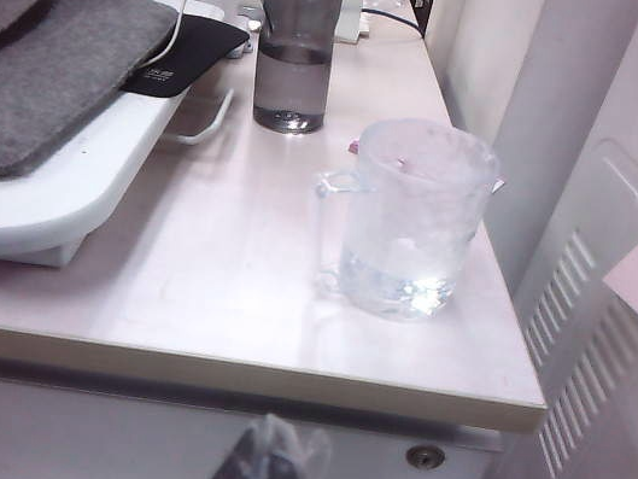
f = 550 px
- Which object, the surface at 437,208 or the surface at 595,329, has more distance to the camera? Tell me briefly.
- The surface at 595,329 is further away.
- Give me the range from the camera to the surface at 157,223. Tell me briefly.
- Roughly 0.375 m from the viewpoint.
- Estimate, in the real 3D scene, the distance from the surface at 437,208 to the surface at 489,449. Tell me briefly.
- 0.167 m
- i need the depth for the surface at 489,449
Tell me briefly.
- Roughly 0.346 m.
